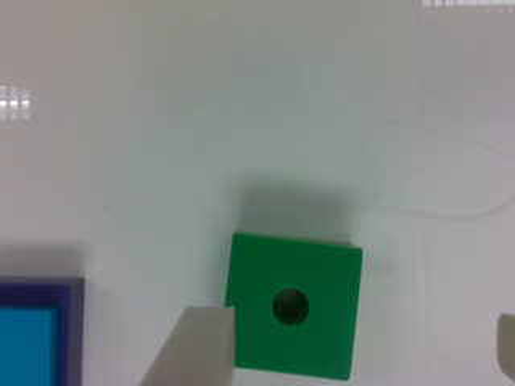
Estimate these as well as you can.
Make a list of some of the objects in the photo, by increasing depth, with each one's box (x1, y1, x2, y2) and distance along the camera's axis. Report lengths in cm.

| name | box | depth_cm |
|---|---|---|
| blue square block | [0, 309, 58, 386] | 22.2 |
| blue square block | [0, 277, 84, 386] | 23.2 |
| green square block | [225, 233, 362, 380] | 24.0 |

